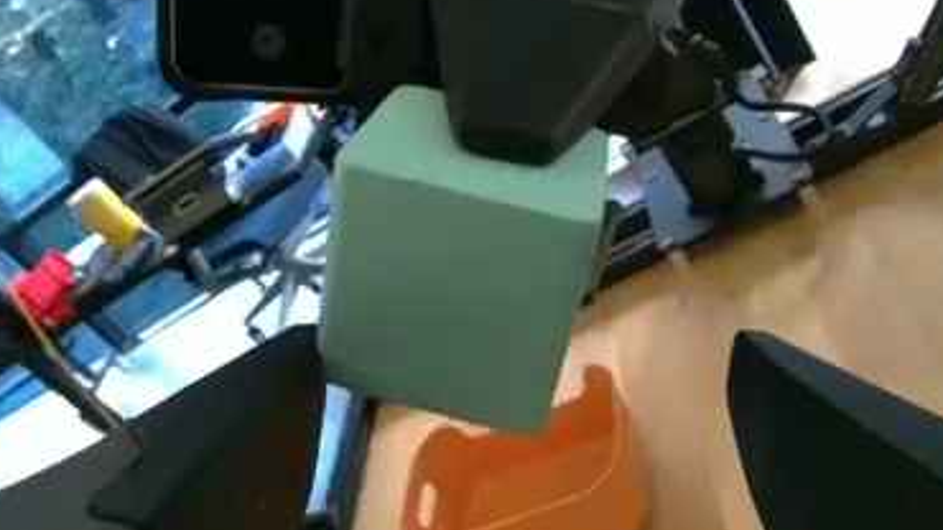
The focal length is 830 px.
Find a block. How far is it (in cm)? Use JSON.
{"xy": [465, 266], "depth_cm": 9.5}
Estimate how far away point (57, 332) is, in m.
2.244
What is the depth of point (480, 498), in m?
0.576
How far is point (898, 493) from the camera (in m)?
0.071
